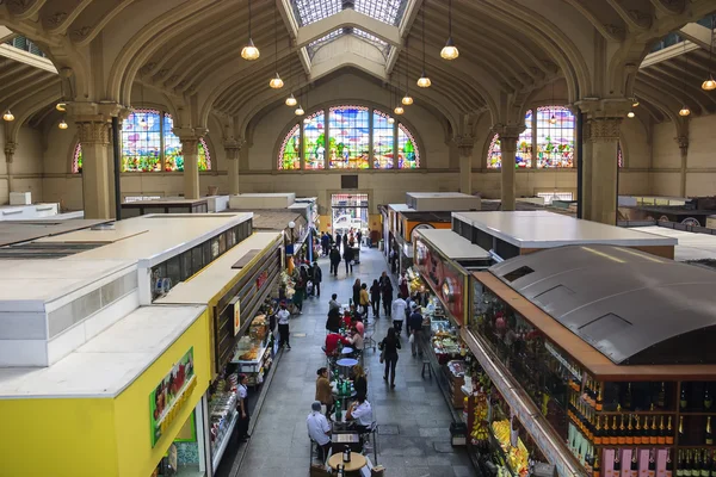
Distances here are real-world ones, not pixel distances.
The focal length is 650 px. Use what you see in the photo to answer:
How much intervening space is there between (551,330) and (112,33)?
31.3 feet

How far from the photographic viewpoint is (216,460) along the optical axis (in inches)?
258

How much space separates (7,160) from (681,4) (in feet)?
75.3

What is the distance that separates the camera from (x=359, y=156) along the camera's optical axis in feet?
90.6

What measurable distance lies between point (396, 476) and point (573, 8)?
8.39 meters

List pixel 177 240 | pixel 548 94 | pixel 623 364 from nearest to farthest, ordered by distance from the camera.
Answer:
pixel 623 364 → pixel 177 240 → pixel 548 94

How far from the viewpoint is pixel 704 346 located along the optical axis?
3.81 metres

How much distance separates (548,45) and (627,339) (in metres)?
9.02

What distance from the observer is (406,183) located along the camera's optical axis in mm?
27812

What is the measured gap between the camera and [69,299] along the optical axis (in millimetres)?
4090

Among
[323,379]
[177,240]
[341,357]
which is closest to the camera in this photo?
[177,240]

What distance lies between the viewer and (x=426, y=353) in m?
11.4

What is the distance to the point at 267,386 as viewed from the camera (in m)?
9.91

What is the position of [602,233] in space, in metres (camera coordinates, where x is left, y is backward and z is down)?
(-2.96, -7.90, -0.07)

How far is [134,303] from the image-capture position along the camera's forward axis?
17.7 ft

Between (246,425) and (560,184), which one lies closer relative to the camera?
(246,425)

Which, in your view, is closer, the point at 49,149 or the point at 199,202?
the point at 199,202

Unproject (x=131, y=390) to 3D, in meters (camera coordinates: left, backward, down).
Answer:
(1.25, -3.61, 0.84)

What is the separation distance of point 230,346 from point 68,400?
313 cm

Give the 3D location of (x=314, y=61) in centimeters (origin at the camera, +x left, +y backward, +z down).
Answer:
(161, -2412, -656)

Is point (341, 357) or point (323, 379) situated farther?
point (341, 357)

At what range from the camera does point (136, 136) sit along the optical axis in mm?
26891

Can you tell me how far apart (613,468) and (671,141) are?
24.7 m
